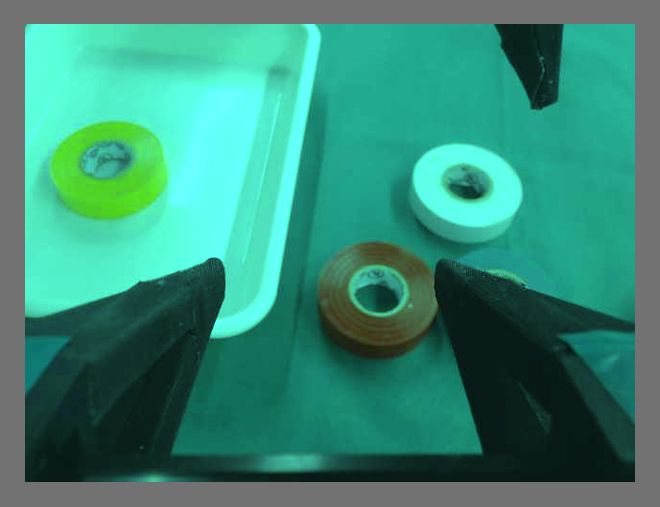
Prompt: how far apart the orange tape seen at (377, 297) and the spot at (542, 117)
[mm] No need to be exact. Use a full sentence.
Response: In the real scene, the orange tape seen at (377, 297) and the spot at (542, 117) are separated by 228 mm, point to point.

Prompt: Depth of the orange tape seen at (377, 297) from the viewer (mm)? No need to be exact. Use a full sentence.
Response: From the viewpoint of this photo, the orange tape seen at (377, 297) is 384 mm away.

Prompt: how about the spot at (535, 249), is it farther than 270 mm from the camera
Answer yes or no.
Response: yes

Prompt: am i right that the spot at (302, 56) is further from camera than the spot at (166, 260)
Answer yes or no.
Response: yes

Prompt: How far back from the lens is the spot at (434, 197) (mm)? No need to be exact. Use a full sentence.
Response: The spot at (434, 197) has a depth from the camera of 413 mm.

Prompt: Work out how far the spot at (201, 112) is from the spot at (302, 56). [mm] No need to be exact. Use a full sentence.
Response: The straight-line distance between the spot at (201, 112) and the spot at (302, 56) is 89 mm.

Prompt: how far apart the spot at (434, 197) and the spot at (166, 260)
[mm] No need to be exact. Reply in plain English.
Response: Straight-line distance, the spot at (434, 197) to the spot at (166, 260): 183 mm.

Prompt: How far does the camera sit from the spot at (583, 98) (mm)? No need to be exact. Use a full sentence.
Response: Along the camera's viewing axis, the spot at (583, 98) is 510 mm out.

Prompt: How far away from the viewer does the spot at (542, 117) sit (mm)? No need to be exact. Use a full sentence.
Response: The depth of the spot at (542, 117) is 493 mm.

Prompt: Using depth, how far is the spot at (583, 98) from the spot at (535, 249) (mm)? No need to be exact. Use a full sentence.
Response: Going straight from the spot at (583, 98) to the spot at (535, 249) covers 175 mm.

